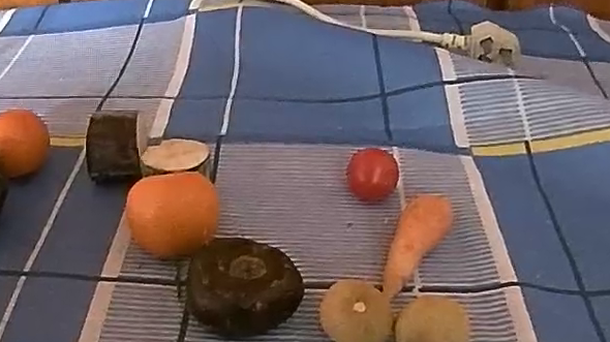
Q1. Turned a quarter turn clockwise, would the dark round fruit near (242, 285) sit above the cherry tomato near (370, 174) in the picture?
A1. Yes

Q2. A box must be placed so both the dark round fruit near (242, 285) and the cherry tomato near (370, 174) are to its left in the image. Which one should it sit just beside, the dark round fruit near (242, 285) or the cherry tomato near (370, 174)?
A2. The cherry tomato

